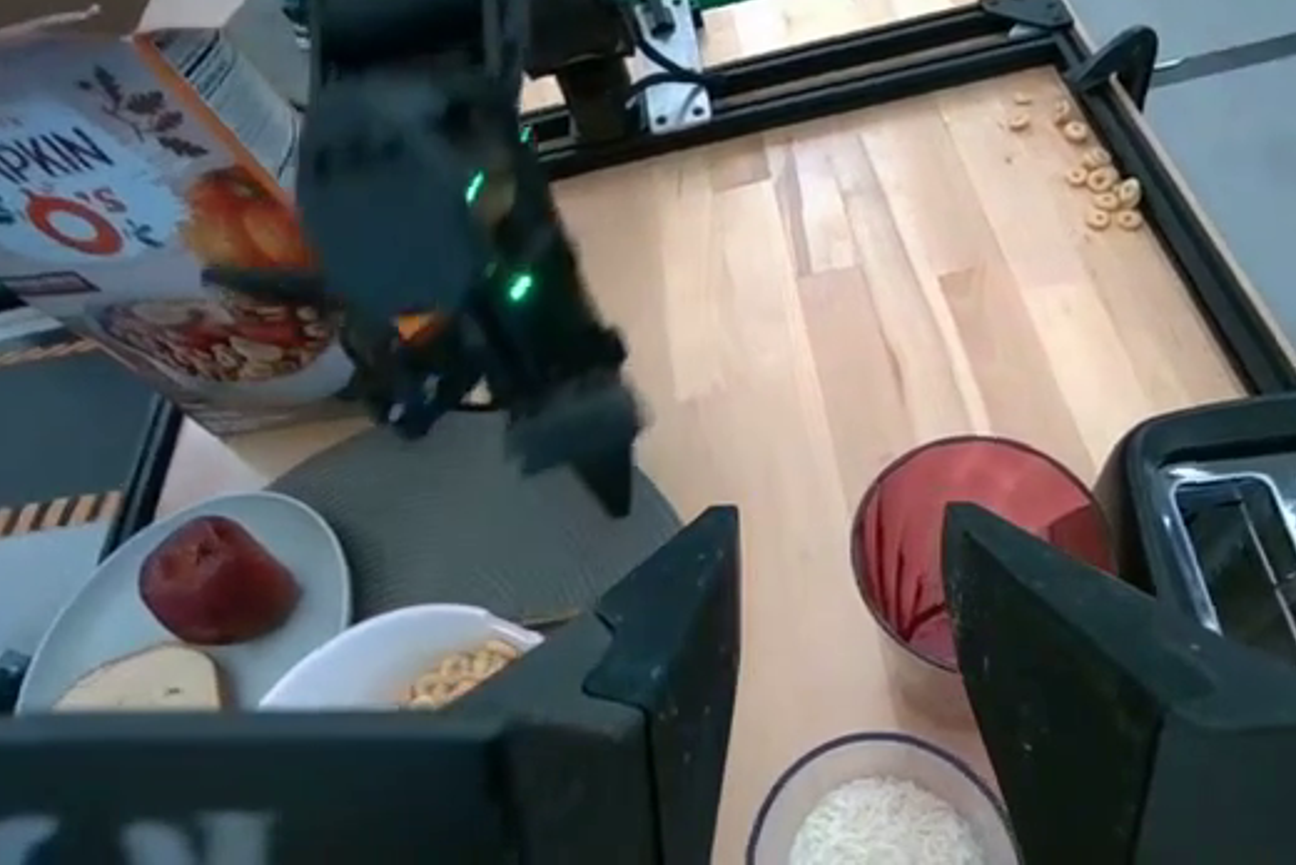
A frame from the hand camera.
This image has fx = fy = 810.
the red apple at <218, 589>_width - 7.3 cm
